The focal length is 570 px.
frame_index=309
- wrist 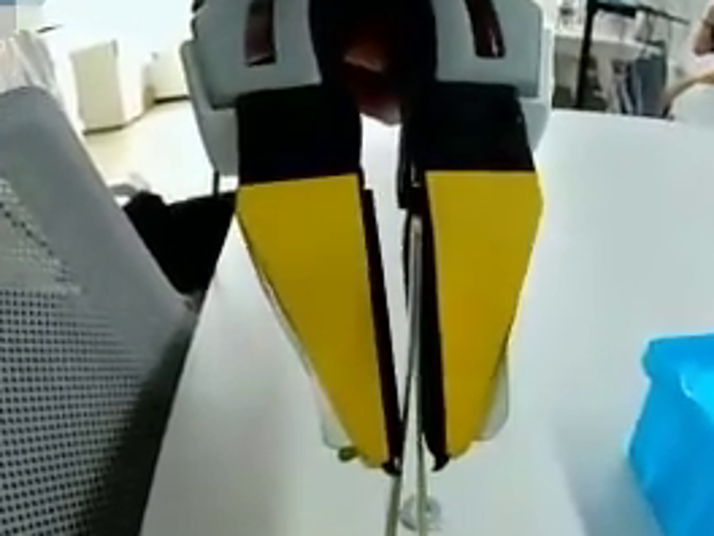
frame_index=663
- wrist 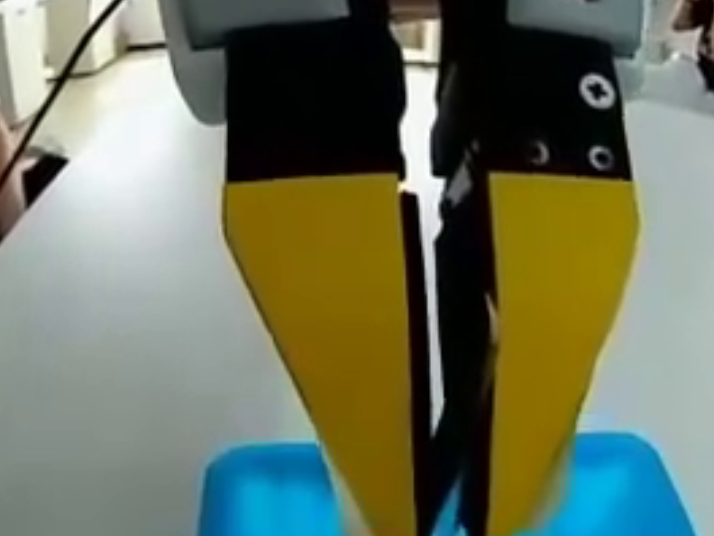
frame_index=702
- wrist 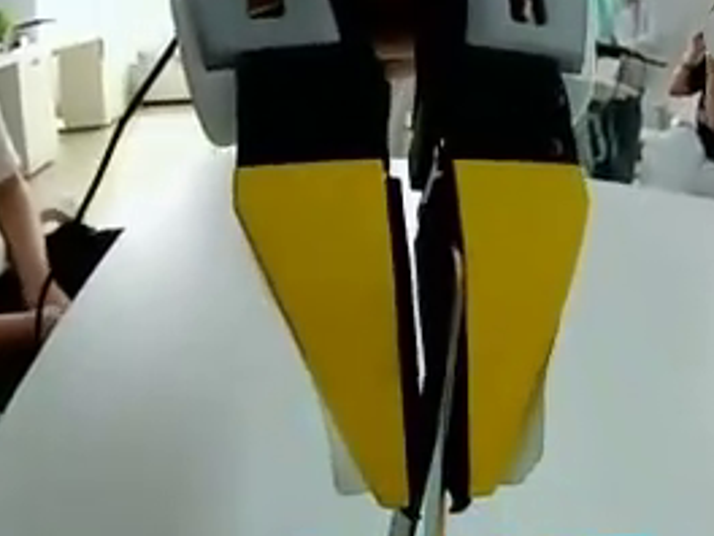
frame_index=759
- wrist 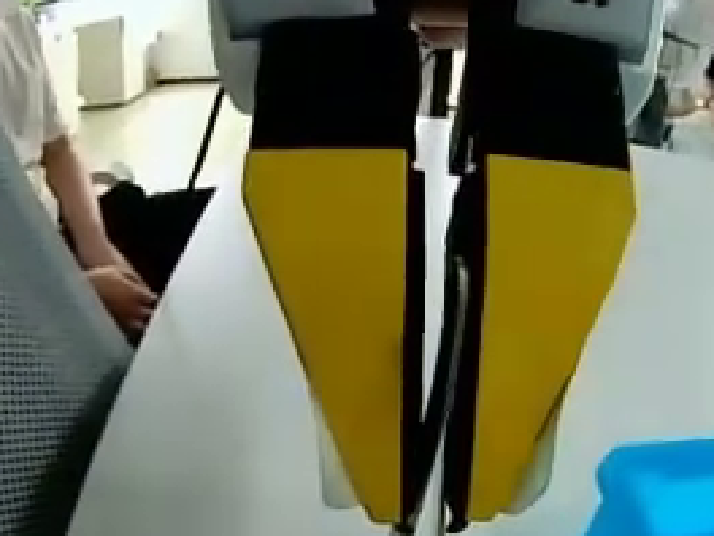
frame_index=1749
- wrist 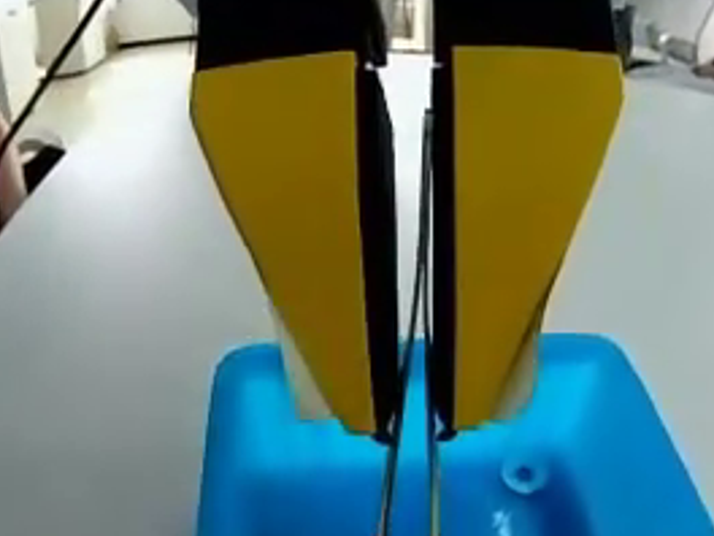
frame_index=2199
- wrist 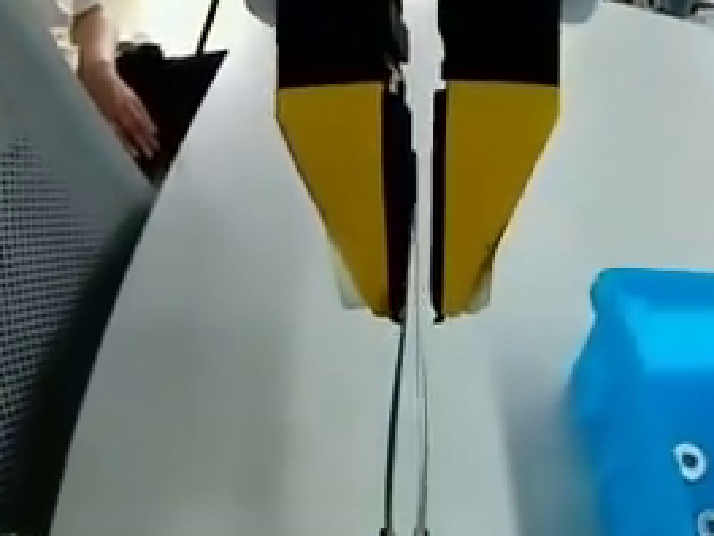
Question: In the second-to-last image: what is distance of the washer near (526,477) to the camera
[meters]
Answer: 0.176 meters.

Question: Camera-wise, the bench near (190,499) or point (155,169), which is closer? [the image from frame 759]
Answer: The bench near (190,499).

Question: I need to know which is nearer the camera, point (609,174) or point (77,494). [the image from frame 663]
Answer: Point (609,174).

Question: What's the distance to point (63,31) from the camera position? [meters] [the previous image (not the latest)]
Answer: 3.348 meters.

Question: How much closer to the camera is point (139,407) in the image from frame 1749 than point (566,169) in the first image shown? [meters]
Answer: 0.310 meters.

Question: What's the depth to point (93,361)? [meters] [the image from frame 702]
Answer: 0.328 meters.

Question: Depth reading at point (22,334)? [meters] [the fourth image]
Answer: 0.227 meters.

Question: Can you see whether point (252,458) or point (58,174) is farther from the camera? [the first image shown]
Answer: Point (58,174).

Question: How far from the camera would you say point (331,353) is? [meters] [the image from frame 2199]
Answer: 0.220 meters.

